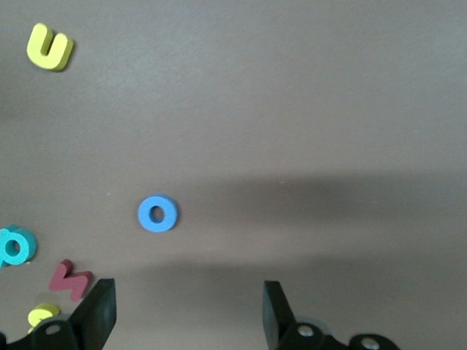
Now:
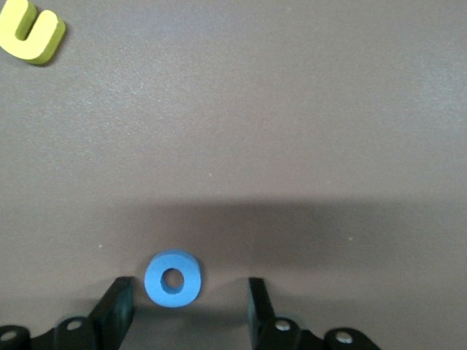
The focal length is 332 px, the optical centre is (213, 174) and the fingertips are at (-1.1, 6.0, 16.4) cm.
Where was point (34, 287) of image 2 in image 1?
[68, 223]
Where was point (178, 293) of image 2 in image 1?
[161, 222]
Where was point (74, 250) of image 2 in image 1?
[91, 197]
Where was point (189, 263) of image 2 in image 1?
[167, 202]
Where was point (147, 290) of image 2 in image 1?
[139, 220]
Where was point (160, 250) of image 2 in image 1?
[148, 194]
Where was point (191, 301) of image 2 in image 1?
[170, 228]
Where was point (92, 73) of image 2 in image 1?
[94, 73]
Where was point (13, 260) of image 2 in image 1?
[52, 205]
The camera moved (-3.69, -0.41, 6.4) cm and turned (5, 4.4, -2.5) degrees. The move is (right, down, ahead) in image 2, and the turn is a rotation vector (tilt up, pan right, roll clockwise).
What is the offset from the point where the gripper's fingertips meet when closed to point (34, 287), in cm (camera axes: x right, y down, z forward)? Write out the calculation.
Match in image 1: (68, 223)
Lens distortion: small
Without the rotation = (68, 223) rotated by (-5, -4.4, 2.5) degrees = (31, 248)
Disparity in y = 248 - 287 = -39 px
Pixels from centre = 248 - 174 = 74 px
Depth = (focal length · move down - pixels from centre · move ahead) / disparity = (332 · (-0.41) - 74 · 6.4) / (-39) = (-136.12 - 473.6) / (-39) = -609.72 / (-39) = 15.6 cm
Right of the camera = (x - centre x) · depth / focal length = (34 - 213) · 15.6 / 332 = -8.4 cm
Down from the camera = (y - centre y) · depth / focal length = (287 - 174) · 15.6 / 332 = 5.3 cm
Offset = (right, down, depth) - fingertips = (-8.4, 5.3, 15.6) - (-1.1, 6.0, 16.4) = (-7.3, -0.7, -0.8) cm
Between the fingers? no
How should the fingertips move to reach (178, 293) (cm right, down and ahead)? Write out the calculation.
Match in image 1: (161, 222)
Lens distortion: small
Without the rotation = (161, 222) rotated by (-5, -4.4, 2.5) degrees = (131, 250)
Disparity in x = 131 - 178 = -47 px
Pixels from centre = 131 - 213 = -82 px
Depth = (focal length · move right - pixels from centre · move ahead) / disparity = (332 · (-3.69) - (-82) · 6.4) / (-47) = (-1225.08 - (-524.8)) / (-47) = -700.28 / (-47) = 14.9 cm
Right of the camera = (x - centre x) · depth / focal length = (178 - 213) · 14.9 / 332 = -1.6 cm
Down from the camera = (y - centre y) · depth / focal length = (293 - 174) · 14.9 / 332 = 5.3 cm
Offset = (right, down, depth) - fingertips = (-1.6, 5.3, 14.9) - (-1.1, 6.0, 16.4) = (-0.5, -0.7, -1.5) cm
Between the fingers? yes
